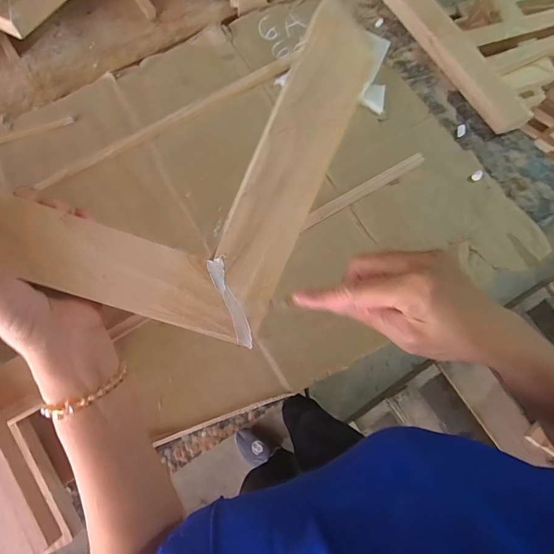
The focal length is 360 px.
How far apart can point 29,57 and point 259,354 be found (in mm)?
635

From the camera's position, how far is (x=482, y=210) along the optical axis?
23.04 inches

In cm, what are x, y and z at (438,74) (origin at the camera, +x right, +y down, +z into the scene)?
(26.9, -34.3, 64.1)

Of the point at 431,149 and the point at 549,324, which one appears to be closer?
the point at 431,149

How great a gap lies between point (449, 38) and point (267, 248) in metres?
0.57

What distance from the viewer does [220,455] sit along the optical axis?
3.644ft

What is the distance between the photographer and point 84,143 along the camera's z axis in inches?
21.34

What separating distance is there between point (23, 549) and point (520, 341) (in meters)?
0.47

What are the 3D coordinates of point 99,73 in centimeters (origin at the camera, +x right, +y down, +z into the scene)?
(-30.8, -35.2, 60.2)

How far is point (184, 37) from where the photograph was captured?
62.5cm

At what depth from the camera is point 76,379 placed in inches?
9.41

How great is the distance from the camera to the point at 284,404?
3.660 ft

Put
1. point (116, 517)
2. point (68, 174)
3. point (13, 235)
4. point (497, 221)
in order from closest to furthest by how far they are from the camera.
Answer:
point (13, 235)
point (116, 517)
point (68, 174)
point (497, 221)

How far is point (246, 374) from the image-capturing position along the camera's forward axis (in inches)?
18.28

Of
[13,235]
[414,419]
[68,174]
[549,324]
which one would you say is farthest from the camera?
[549,324]

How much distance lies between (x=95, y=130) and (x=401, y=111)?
0.49 m

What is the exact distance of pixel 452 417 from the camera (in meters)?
1.21

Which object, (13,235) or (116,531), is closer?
(13,235)

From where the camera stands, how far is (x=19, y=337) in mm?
218

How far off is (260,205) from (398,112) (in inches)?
16.97

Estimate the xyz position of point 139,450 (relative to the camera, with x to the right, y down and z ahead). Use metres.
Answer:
(-0.109, 0.137, 0.278)

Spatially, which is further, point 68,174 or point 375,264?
point 68,174

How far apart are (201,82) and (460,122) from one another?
0.43 metres
